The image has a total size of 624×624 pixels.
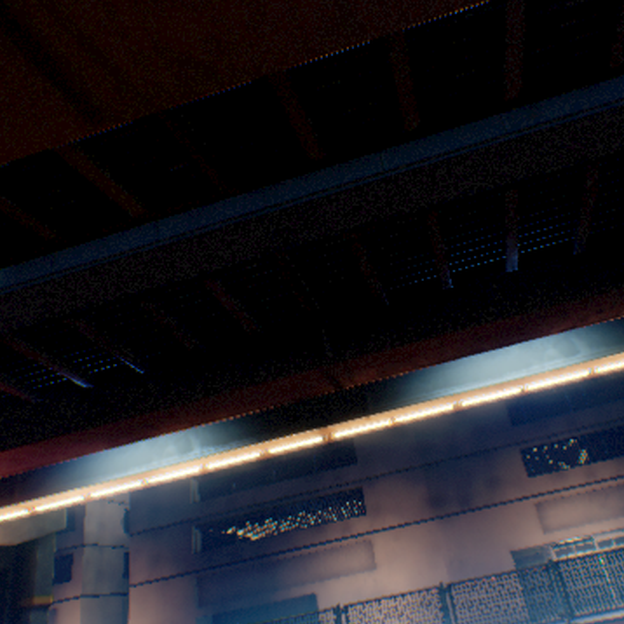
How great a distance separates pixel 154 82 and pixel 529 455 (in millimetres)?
32141

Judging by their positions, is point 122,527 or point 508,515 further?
point 122,527

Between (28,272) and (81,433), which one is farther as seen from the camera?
(81,433)

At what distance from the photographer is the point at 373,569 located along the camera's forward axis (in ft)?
106

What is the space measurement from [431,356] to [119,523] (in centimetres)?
3456

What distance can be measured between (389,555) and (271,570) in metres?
7.34

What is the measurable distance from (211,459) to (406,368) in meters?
9.16

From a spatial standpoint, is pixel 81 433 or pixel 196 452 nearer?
pixel 81 433

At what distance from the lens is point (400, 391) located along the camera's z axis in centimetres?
1942

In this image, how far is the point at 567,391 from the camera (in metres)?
33.4

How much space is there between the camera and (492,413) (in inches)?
1319

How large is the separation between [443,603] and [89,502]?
107ft

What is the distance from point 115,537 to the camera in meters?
41.2

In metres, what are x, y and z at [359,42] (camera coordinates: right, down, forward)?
(0.58, -3.07, 6.21)

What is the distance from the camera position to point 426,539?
31965 mm

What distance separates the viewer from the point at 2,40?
18.9 ft

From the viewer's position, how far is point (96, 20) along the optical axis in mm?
5663

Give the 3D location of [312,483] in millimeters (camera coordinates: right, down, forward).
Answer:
(273, 10667, 35306)

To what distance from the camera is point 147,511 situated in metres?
38.0

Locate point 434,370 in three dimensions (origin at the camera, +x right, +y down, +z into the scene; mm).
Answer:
(4406, 2026, 19323)

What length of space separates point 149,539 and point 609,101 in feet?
119

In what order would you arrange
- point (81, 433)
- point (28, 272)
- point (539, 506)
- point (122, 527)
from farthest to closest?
1. point (122, 527)
2. point (539, 506)
3. point (81, 433)
4. point (28, 272)

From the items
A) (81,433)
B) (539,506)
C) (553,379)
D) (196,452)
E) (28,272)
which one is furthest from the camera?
(539,506)
